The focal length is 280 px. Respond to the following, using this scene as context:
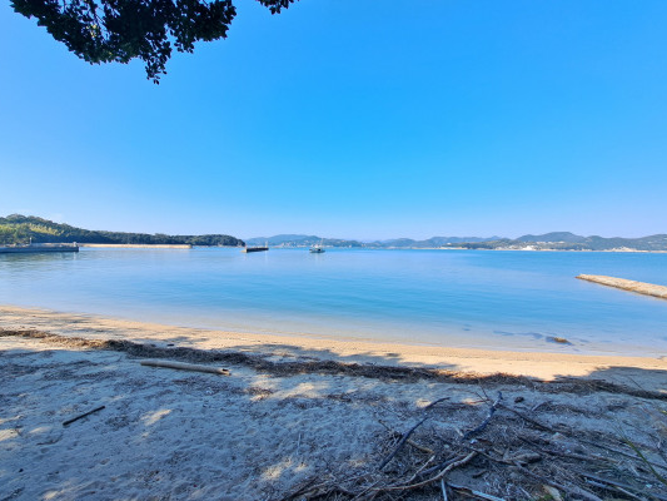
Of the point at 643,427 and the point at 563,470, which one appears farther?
the point at 643,427

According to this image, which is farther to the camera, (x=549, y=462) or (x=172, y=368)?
(x=172, y=368)

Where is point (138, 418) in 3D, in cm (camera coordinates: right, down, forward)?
(-250, 216, 356)

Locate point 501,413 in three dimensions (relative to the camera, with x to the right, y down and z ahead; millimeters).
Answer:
(2264, 2228, 3906)

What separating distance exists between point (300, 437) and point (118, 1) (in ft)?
26.4

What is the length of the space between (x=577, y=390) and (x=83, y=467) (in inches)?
276

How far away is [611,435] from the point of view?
11.2ft

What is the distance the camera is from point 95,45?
5600 mm

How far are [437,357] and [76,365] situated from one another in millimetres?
7990

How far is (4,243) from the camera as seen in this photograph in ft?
250

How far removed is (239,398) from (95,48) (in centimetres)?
726

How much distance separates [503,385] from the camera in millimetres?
5146

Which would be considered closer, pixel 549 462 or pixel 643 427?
pixel 549 462

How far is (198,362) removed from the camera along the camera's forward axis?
5902mm

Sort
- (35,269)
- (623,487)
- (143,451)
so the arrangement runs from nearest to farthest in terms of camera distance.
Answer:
(623,487), (143,451), (35,269)

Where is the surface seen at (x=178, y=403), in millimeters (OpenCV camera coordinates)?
(-2224, 2205, 3997)

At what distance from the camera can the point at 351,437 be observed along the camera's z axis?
131 inches

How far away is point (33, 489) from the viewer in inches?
94.2

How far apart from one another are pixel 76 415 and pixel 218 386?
5.82 ft

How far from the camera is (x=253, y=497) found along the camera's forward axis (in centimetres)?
241

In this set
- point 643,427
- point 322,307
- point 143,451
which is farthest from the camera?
point 322,307

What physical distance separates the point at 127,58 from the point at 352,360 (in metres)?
8.33

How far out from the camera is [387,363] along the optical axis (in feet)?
22.8
